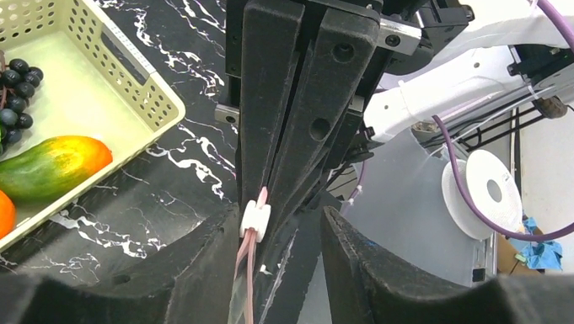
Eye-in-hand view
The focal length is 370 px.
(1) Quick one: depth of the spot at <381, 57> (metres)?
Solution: 0.165
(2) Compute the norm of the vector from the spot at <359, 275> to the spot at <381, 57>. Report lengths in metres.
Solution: 0.116
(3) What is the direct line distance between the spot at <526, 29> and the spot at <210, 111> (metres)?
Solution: 0.415
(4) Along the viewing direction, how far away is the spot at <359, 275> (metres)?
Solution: 0.077
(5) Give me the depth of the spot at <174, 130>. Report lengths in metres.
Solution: 0.522
